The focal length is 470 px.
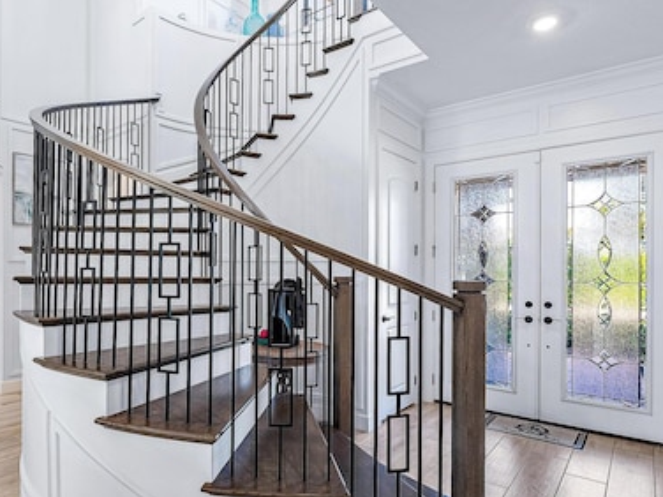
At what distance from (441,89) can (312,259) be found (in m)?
1.74

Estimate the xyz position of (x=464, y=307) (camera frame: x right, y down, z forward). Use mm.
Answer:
(457, 220, 1773)

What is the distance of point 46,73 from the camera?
4607 mm

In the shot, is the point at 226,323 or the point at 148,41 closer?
the point at 226,323

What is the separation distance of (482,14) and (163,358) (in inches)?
104

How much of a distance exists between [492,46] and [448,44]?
299 mm

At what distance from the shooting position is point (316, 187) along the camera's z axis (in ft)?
12.9

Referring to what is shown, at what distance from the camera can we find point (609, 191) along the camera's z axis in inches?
155

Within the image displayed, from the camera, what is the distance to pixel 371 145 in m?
3.72

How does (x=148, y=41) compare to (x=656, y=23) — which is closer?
(x=656, y=23)

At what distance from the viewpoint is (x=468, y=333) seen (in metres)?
1.76

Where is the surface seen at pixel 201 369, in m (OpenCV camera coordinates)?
(-0.64, 0.59, 2.18)

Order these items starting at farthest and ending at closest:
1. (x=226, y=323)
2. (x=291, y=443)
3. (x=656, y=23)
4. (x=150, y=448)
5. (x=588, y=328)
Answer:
(x=588, y=328) > (x=656, y=23) > (x=226, y=323) > (x=291, y=443) > (x=150, y=448)

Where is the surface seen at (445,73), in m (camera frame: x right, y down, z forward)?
(0.80, -1.29, 3.78)

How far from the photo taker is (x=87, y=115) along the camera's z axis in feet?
15.0

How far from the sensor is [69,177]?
2118 mm

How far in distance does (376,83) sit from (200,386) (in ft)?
8.76

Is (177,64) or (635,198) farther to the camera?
(177,64)

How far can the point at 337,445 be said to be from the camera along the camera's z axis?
2356 millimetres

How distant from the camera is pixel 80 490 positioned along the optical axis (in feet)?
5.49

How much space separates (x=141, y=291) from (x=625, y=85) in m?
3.72

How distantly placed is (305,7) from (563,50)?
2.15 meters

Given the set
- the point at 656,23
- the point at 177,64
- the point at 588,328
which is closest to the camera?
the point at 656,23
